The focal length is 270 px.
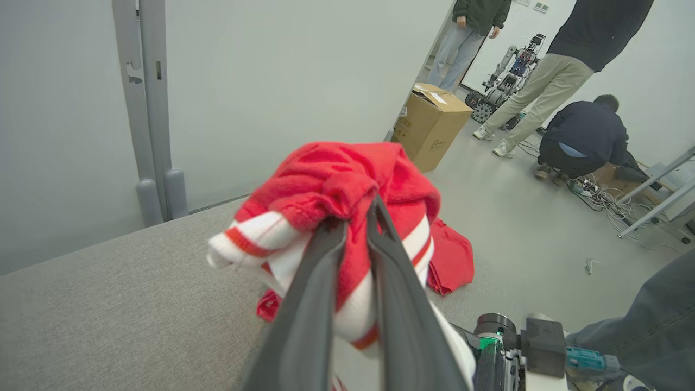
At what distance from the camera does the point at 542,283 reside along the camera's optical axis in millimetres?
1139

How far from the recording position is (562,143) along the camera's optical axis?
206.6 cm

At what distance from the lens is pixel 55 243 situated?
0.499 metres

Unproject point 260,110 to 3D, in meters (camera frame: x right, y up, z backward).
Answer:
(-0.220, 0.197, -0.673)

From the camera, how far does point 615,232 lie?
6.274 feet

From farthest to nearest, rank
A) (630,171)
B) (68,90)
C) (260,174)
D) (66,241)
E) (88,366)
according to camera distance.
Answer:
(630,171)
(260,174)
(66,241)
(68,90)
(88,366)

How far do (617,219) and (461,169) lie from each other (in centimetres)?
165.5

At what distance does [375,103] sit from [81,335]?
95.9 cm

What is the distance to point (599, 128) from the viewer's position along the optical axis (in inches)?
76.75

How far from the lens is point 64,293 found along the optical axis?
0.263 meters

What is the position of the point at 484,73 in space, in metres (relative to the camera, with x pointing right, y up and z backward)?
(1.747, 1.450, -3.293)

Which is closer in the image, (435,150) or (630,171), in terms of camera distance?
(435,150)

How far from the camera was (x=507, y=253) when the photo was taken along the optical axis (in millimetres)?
1226

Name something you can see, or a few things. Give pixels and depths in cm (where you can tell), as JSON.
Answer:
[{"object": "garment", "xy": [347, 200]}, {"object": "cardboard box", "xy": [431, 125], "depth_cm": 117.2}]

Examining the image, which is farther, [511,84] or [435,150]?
[511,84]

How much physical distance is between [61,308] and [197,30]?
0.464 meters

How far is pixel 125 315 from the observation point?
0.870ft

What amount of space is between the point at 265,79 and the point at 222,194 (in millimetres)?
356
